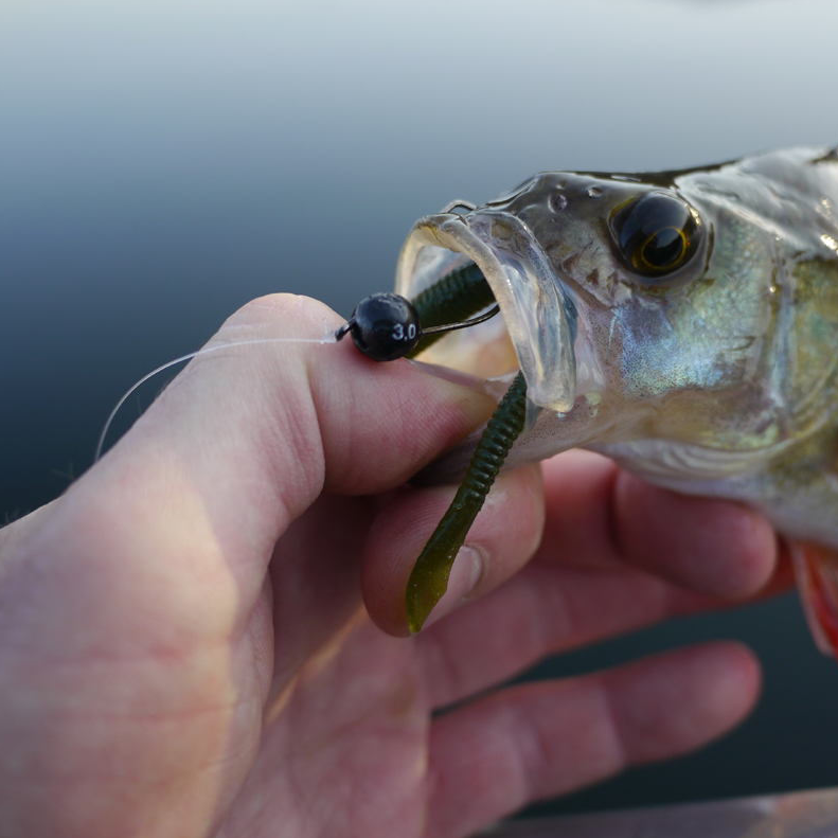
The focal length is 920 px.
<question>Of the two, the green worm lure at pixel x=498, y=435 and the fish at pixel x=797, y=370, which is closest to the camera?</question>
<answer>green worm lure</answer>
